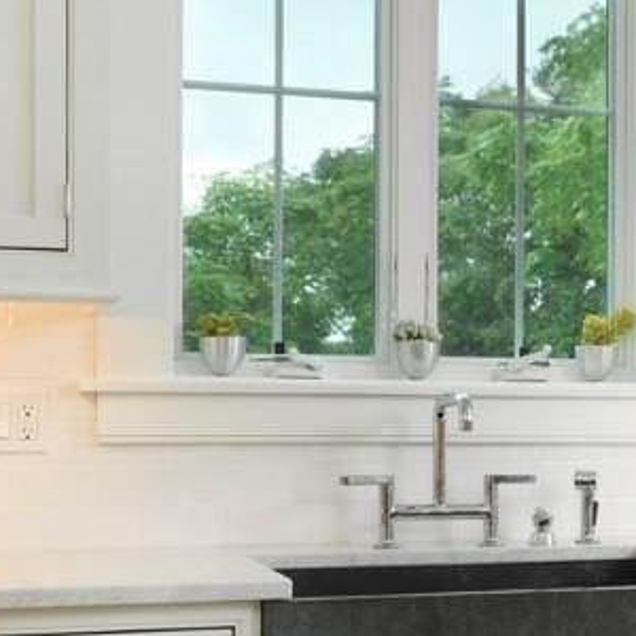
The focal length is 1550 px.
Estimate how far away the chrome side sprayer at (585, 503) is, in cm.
316.0
